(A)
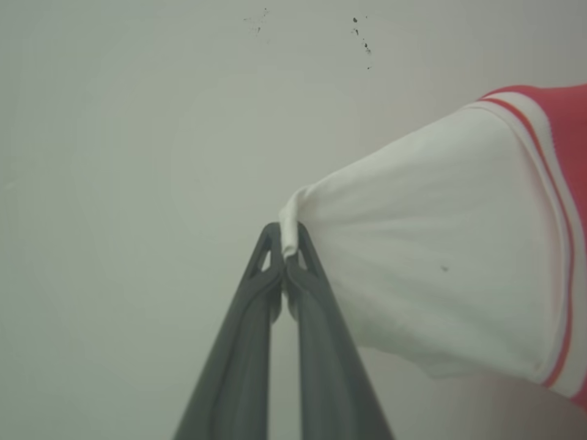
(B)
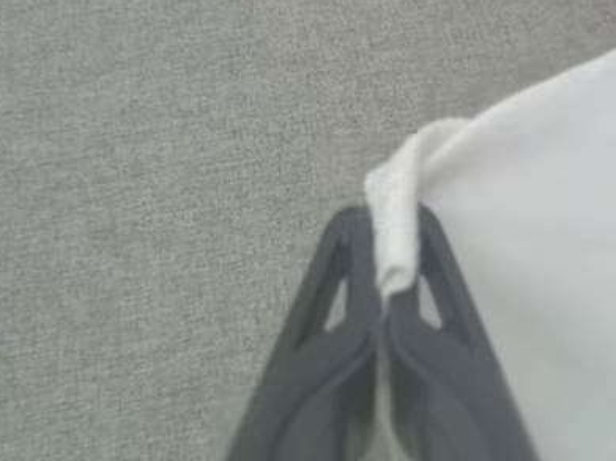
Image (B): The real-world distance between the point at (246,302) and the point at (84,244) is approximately 4.9 centimetres.
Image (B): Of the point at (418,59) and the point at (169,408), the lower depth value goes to the point at (169,408).
